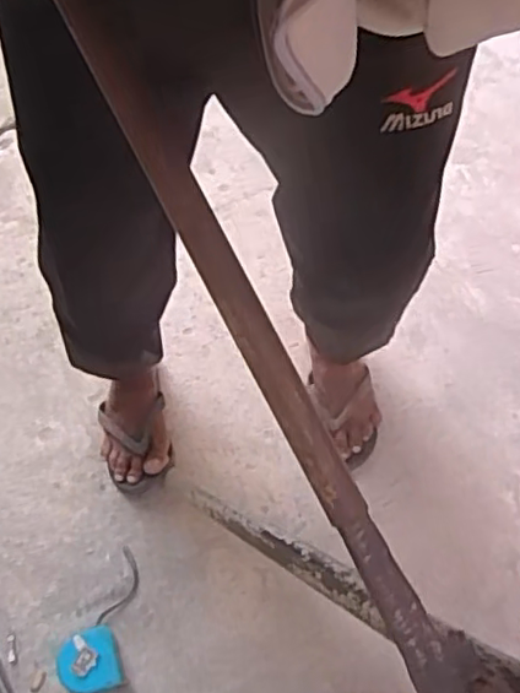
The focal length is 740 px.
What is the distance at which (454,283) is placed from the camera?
47.63 inches

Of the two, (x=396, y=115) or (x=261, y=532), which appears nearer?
(x=396, y=115)

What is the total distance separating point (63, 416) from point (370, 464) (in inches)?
18.31

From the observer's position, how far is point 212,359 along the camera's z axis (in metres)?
1.151

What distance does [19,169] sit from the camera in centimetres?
137.5

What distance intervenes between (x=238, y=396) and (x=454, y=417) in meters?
0.325

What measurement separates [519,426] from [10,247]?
2.900 feet

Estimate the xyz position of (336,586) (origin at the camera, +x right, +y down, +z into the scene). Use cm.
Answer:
(5.8, 18.4, 55.2)

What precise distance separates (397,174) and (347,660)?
58.9cm

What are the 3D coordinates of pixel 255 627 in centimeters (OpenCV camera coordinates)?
(-0.6, 36.9, 93.9)

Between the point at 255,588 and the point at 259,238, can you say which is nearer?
the point at 255,588

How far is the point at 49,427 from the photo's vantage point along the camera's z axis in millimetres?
1091

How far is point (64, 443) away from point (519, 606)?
0.671 meters

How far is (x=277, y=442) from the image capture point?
107.5 cm

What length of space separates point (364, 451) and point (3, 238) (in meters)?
0.732

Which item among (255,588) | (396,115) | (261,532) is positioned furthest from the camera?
(255,588)

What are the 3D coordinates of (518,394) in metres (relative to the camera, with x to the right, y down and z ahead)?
(0.387, 0.075, 1.118)

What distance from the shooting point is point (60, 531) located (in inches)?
39.36

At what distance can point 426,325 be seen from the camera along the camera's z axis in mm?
1176

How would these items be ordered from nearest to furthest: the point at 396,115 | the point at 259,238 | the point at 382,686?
the point at 396,115
the point at 382,686
the point at 259,238

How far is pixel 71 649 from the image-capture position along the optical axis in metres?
0.887

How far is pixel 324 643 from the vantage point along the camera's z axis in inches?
36.13

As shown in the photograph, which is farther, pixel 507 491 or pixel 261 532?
pixel 507 491
